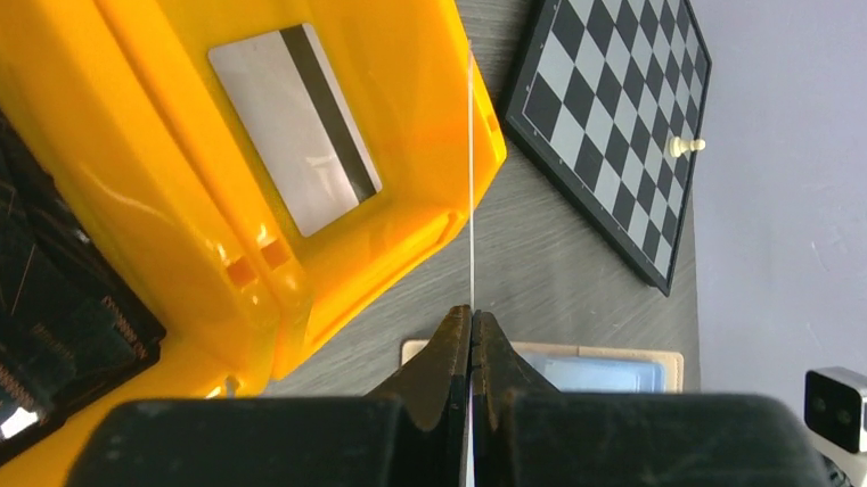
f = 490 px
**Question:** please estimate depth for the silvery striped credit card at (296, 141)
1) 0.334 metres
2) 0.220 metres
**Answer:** 2

